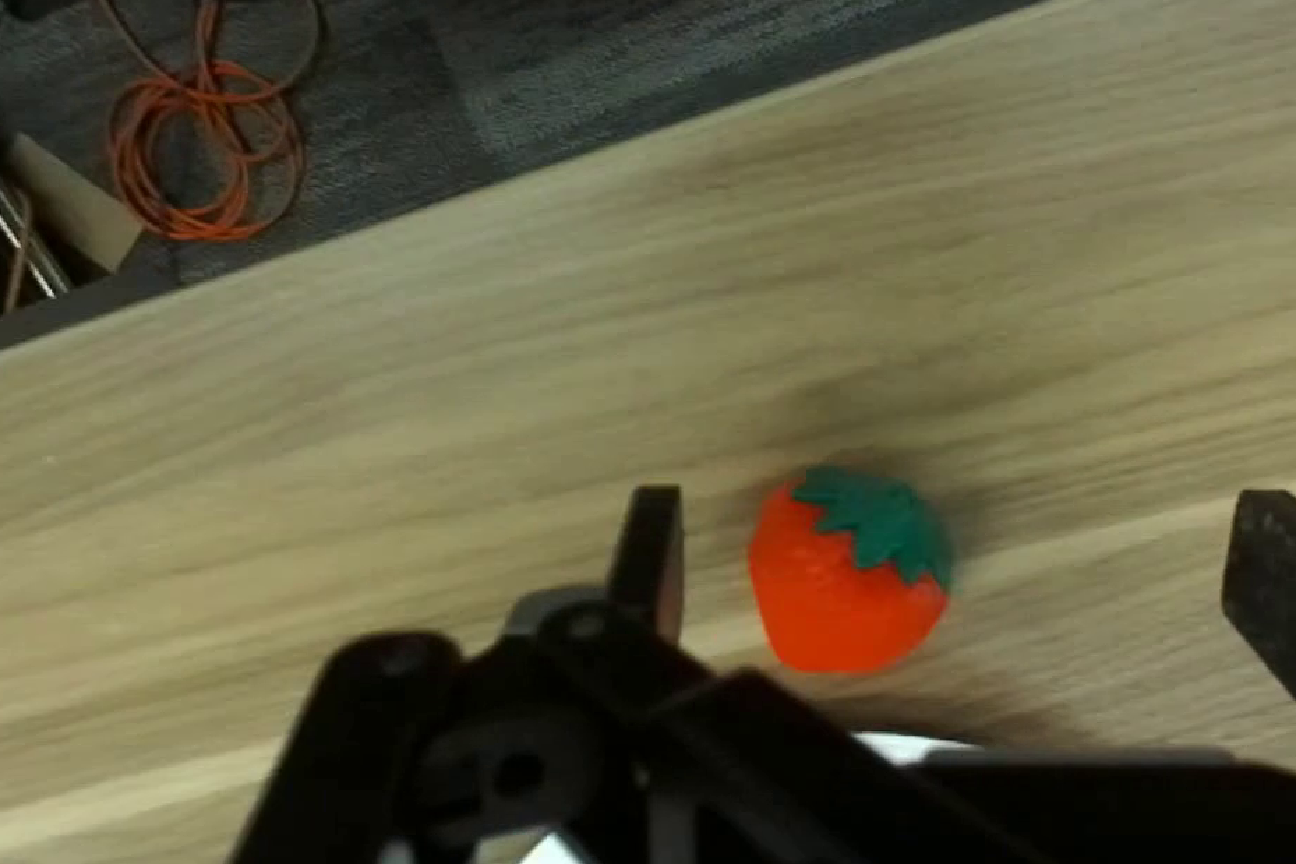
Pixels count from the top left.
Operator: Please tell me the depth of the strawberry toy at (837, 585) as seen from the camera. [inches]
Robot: Looks like 8.4 inches.
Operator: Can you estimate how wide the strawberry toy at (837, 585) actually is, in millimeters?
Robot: Probably around 45 millimeters.
